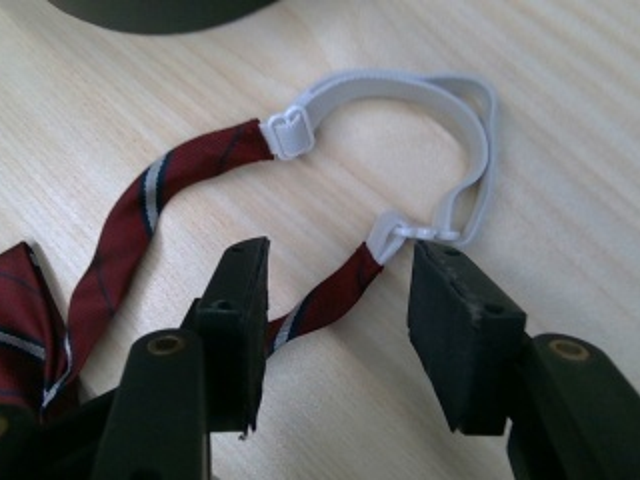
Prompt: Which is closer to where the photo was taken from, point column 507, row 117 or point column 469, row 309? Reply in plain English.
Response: Checking point column 507, row 117 against point column 469, row 309, the one with less depth is point column 469, row 309.

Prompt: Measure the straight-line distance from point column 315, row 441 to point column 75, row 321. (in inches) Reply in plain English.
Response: The direct distance between point column 315, row 441 and point column 75, row 321 works out to 3.2 in.

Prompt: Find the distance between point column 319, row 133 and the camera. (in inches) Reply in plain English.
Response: Point column 319, row 133 appears at a camera distance of 5.4 in.

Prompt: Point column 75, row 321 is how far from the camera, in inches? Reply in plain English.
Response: In this image, the depth of point column 75, row 321 is roughly 5.1 in.

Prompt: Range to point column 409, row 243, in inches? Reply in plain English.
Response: Relative to the camera, point column 409, row 243 sits at a depth of 5.2 in.

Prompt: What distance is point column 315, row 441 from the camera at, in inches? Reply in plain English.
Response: Seen from the camera, point column 315, row 441 lies at a depth of 5.1 in.

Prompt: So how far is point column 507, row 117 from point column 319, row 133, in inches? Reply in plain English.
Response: From point column 507, row 117 to point column 319, row 133 it is 2.2 in.

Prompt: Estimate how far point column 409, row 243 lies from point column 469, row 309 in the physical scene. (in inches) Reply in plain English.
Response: The segment joining point column 469, row 309 and point column 409, row 243 has a length of 2.4 in.

